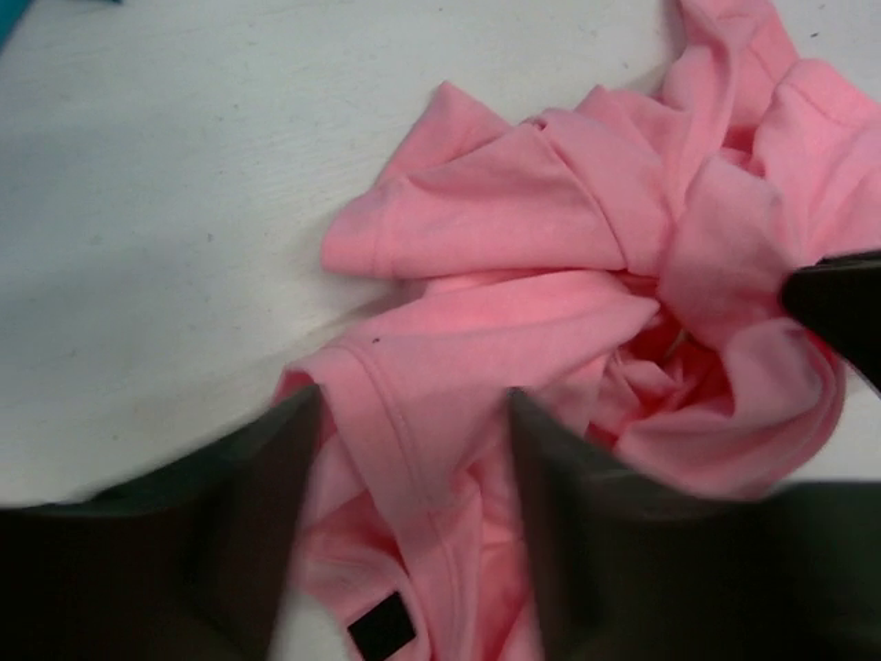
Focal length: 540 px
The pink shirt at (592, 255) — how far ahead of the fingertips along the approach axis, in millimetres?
50 millimetres

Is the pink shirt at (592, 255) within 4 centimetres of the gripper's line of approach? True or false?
false

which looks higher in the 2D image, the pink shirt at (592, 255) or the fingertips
the pink shirt at (592, 255)

